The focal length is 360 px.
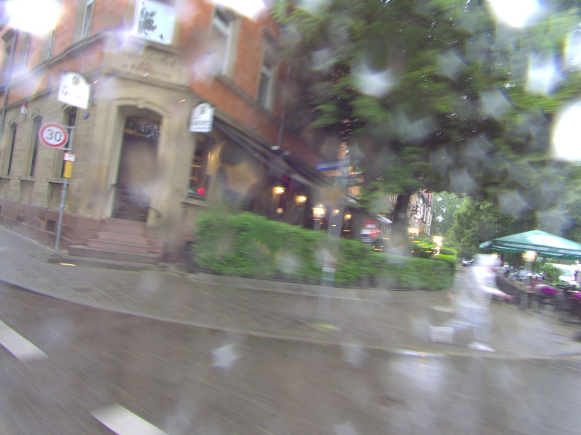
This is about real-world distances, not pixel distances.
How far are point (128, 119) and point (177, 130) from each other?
4.97ft

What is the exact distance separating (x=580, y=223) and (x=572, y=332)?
27.1 meters

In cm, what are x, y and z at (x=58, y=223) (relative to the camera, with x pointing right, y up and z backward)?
(-590, -15, -928)

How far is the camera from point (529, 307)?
12784 millimetres

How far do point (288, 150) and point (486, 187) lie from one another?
795 centimetres

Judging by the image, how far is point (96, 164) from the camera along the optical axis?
9.42m

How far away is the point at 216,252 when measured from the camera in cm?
843

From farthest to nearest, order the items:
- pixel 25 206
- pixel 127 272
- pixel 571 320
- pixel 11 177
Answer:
pixel 11 177
pixel 25 206
pixel 571 320
pixel 127 272

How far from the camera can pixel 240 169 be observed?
489 inches

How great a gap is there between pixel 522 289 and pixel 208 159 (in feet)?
41.3

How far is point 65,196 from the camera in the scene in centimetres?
961

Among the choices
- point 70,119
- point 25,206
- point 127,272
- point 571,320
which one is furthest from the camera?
point 25,206

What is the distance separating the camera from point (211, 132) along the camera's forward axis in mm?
10779

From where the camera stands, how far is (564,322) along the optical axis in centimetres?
1114

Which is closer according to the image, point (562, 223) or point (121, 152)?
point (121, 152)

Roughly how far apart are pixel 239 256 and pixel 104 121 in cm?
480

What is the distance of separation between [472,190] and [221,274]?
24.8 ft

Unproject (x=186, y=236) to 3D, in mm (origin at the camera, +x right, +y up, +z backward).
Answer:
(-2943, -517, -10260)

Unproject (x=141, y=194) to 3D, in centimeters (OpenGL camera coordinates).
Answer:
(-416, 60, -1012)

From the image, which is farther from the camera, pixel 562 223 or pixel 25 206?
pixel 562 223

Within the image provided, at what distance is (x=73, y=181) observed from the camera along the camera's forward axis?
31.3 feet

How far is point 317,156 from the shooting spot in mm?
18707

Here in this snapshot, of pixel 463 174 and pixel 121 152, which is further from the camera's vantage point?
pixel 463 174
